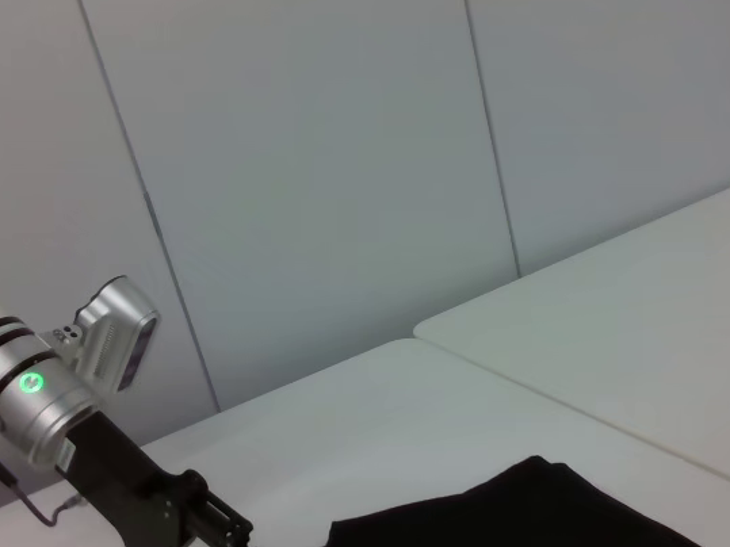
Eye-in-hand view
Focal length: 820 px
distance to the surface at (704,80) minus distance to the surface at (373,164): 14 centimetres
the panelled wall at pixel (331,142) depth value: 89 centimetres
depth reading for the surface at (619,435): 62 centimetres
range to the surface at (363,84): 88 centimetres
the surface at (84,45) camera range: 78 centimetres
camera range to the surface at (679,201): 108 centimetres
